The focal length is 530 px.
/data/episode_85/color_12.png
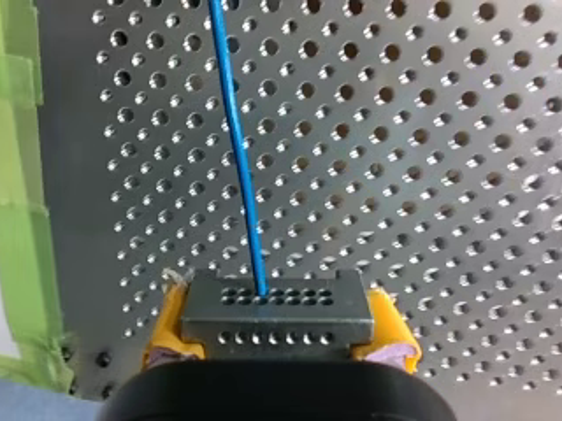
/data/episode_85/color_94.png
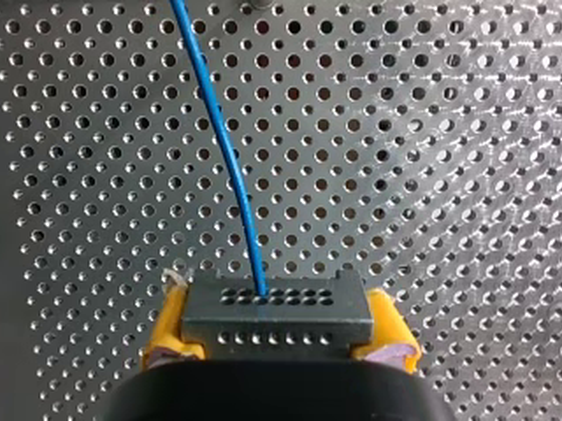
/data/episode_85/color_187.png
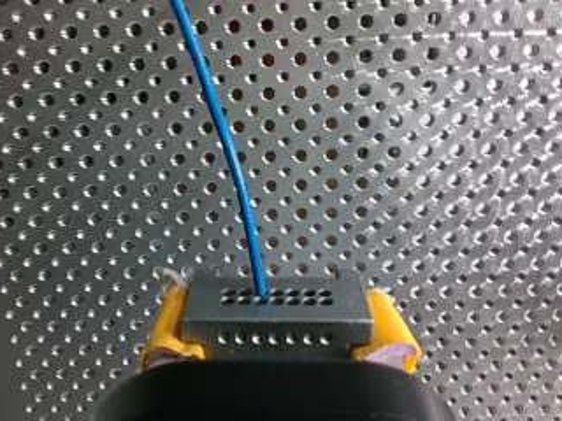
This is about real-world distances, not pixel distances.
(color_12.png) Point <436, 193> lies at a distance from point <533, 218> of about 0.050 m.
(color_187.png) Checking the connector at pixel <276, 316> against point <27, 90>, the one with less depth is the connector at pixel <276, 316>.
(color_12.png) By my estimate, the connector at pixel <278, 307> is 0.116 m from the camera.
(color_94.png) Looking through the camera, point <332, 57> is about 0.331 m away.
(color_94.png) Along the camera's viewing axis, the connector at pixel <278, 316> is 0.113 m out.
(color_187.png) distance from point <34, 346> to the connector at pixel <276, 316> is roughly 0.324 m
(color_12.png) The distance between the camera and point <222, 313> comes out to 0.114 m.
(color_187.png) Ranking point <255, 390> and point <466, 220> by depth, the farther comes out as point <466, 220>.
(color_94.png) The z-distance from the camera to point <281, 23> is 0.327 m.
